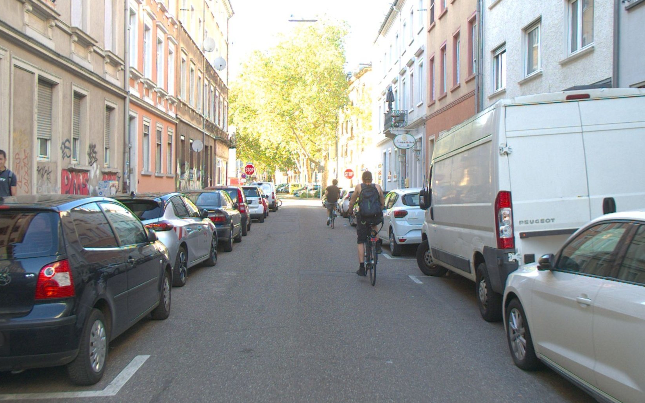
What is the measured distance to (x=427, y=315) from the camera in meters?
7.86

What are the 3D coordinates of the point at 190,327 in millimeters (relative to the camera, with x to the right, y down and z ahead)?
(-1468, 1334, 7053)

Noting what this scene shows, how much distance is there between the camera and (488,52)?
20.2 metres

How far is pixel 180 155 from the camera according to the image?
30628 mm

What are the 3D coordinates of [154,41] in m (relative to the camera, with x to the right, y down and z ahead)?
(-6.71, -6.07, 25.00)

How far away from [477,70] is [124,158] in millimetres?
12053

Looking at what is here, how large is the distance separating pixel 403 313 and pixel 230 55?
148 ft

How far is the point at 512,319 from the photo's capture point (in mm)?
6115

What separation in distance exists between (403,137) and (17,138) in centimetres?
2177

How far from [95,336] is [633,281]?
388 centimetres

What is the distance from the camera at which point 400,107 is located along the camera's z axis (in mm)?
38146

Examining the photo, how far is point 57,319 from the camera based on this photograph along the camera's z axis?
15.1ft

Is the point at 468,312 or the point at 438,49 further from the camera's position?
the point at 438,49

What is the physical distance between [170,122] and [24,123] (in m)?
15.0

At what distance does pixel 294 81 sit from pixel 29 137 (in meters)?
61.5

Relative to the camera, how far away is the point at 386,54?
146 feet

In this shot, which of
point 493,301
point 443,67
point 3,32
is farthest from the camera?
point 443,67

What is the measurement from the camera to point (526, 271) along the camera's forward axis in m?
5.76

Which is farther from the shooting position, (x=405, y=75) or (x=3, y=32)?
(x=405, y=75)

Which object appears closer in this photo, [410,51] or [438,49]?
[438,49]

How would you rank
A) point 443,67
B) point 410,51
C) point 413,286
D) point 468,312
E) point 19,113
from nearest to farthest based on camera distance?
point 468,312 → point 413,286 → point 19,113 → point 443,67 → point 410,51

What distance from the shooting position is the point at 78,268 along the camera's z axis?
478 centimetres

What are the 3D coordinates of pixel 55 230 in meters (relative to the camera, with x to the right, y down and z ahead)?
(-2.04, 0.21, 4.82)
